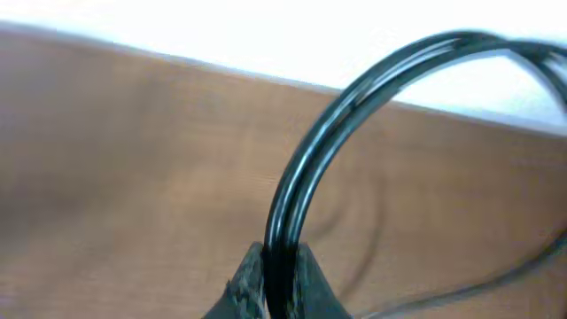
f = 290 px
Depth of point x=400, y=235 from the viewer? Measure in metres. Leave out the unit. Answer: 0.257
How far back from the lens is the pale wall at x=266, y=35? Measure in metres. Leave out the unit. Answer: 0.261
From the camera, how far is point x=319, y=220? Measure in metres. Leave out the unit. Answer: 0.246
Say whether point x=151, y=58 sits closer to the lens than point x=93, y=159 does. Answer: No
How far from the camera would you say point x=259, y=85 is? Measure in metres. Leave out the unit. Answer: 0.288
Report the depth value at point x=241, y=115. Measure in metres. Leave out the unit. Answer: 0.269
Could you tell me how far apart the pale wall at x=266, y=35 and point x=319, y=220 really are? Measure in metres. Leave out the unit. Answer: 0.171
